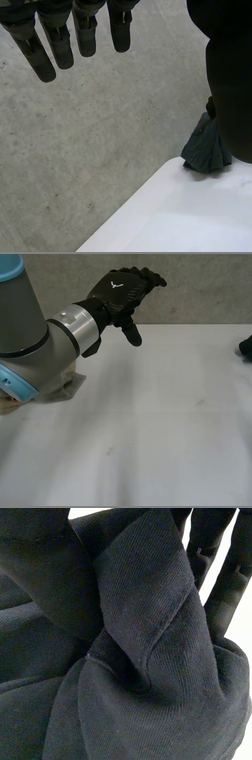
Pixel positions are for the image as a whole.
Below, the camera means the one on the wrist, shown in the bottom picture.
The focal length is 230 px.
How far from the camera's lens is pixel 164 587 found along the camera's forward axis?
0.072 metres

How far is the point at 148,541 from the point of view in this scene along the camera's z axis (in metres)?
0.072

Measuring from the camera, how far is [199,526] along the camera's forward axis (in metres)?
0.130

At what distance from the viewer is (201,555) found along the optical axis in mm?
141

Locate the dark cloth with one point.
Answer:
(151, 693)

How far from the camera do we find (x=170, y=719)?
7.5 cm

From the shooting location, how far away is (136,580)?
0.247 ft

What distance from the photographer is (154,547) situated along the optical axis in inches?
2.86
